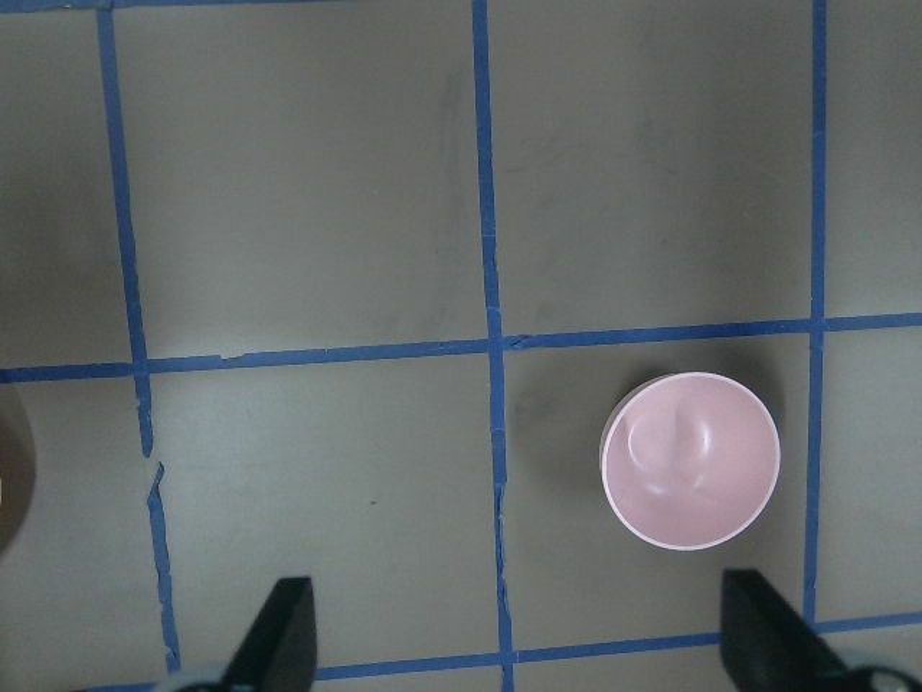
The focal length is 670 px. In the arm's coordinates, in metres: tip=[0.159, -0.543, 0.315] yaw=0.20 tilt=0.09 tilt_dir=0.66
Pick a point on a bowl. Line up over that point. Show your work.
Bowl: pixel (689, 453)
Where the gripper would land: (450, 401)
Offset right in the picture: about 0.170 m
Offset up in the picture: about -0.042 m
Picture right, in the arm's axes = (cos(yaw), sin(yaw)) = (cos(0.20), sin(0.20)) = (0.980, 0.199)
Picture up, in the arm's axes = (-sin(yaw), cos(yaw)) = (-0.199, 0.980)
Move = offset right * picture right + offset up * picture up = 0.170 * (0.980, 0.199) + (-0.042) * (-0.199, 0.980) = (0.175, -0.007) m
New position = tip + move = (0.159, -0.543) + (0.175, -0.007) = (0.334, -0.550) m
Length of the move = sqrt(0.175^2 + (-0.007)^2) = 0.175 m
Lined up to begin with (within 0.02 m)? 0.175 >= 0.02, so no
